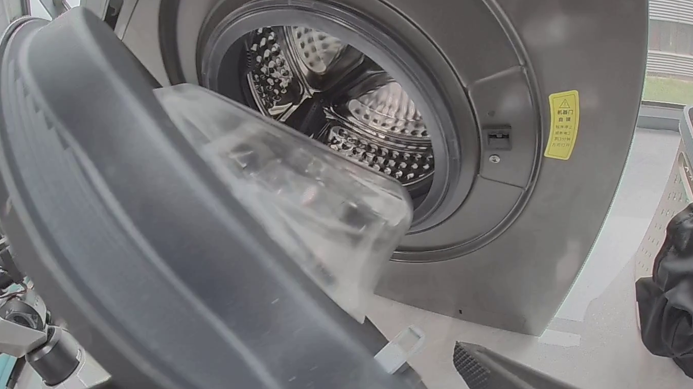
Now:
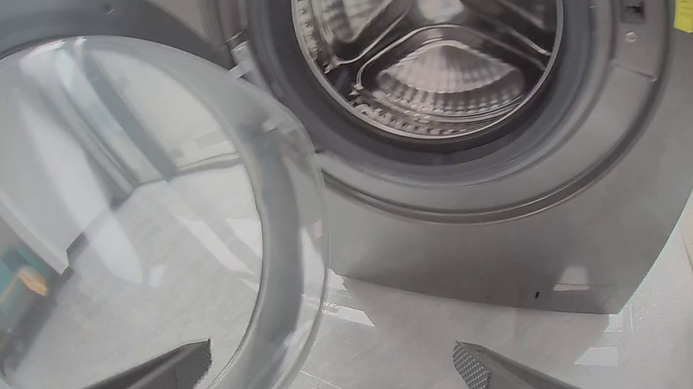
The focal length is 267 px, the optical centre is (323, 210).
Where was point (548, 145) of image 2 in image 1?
[429, 224]
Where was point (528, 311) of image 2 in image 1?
[461, 319]
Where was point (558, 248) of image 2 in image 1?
[463, 285]
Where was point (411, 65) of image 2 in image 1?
[373, 98]
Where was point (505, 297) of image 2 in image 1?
[438, 307]
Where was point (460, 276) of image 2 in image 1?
[398, 288]
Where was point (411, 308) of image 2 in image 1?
[370, 304]
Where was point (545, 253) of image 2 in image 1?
[454, 286]
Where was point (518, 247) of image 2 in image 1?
[431, 278]
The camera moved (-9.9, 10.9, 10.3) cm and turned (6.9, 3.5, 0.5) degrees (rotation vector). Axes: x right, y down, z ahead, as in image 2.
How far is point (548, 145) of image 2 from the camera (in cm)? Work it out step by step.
Match in image 1: (429, 224)
Lens distortion: too large to triangulate
Estimated depth ≈ 19.2 cm
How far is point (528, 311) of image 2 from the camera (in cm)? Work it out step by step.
Match in image 1: (461, 319)
Lens distortion: too large to triangulate
Estimated depth ≈ 38.3 cm
